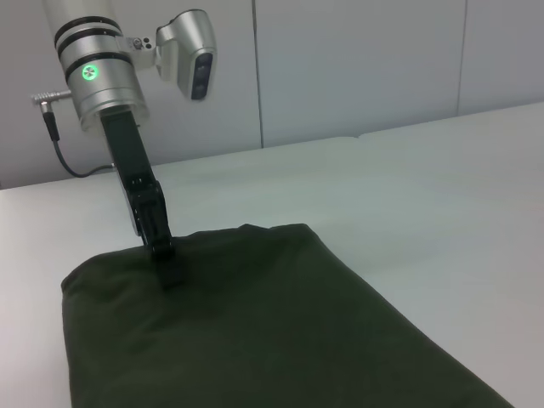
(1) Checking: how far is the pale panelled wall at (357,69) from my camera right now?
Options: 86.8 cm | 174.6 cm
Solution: 86.8 cm
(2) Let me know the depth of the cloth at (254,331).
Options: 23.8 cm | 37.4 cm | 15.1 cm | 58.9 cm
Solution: 37.4 cm
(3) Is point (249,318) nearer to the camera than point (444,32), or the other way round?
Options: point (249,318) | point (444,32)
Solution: point (249,318)
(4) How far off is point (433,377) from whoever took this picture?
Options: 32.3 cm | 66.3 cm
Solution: 32.3 cm
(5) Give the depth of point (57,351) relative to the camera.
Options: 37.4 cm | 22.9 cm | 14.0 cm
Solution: 37.4 cm
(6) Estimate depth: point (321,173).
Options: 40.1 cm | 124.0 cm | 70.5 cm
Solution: 70.5 cm
